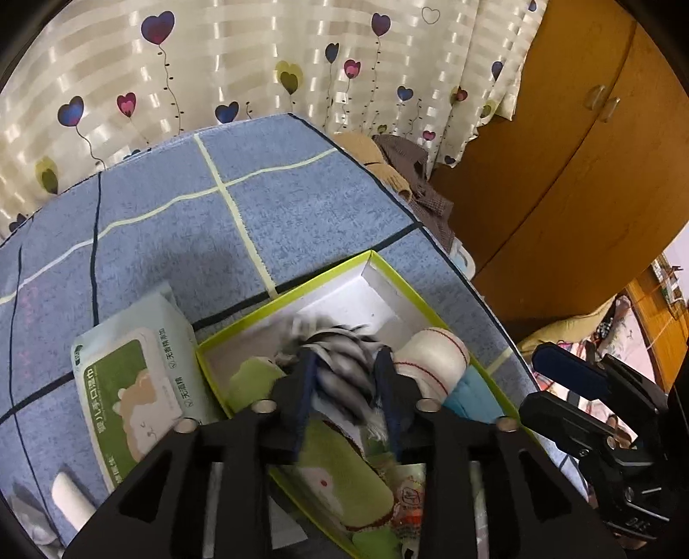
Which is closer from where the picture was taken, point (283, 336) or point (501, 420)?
point (501, 420)

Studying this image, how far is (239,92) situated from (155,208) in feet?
0.965

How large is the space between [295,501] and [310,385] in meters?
0.079

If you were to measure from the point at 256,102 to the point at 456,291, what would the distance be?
1.592 ft

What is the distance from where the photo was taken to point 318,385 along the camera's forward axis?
12.2cm

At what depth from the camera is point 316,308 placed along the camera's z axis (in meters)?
0.206

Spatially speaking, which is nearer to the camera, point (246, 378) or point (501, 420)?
point (501, 420)

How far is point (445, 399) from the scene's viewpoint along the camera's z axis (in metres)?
0.163

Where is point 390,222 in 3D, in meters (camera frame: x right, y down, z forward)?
(0.050, -0.069, 0.266)

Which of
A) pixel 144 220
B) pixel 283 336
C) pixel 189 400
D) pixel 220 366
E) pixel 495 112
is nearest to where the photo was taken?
pixel 189 400

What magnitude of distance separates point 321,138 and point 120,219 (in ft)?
0.946

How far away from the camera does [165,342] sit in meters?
0.115

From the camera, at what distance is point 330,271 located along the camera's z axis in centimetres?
19.1

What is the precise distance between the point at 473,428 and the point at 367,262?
16.4cm

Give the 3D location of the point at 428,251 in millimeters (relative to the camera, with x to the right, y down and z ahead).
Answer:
(86, -37, 254)

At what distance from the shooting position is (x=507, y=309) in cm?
90.7

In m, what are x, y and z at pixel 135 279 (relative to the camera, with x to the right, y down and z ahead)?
(-0.188, -0.008, 0.186)

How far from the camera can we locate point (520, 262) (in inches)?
30.74

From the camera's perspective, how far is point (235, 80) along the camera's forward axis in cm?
32.9

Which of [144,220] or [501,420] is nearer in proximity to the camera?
[501,420]

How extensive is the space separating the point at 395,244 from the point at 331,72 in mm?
430

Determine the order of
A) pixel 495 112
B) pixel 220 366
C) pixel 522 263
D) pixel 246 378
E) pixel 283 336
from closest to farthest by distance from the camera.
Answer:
pixel 246 378
pixel 220 366
pixel 283 336
pixel 495 112
pixel 522 263

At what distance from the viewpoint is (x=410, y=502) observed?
0.108 metres
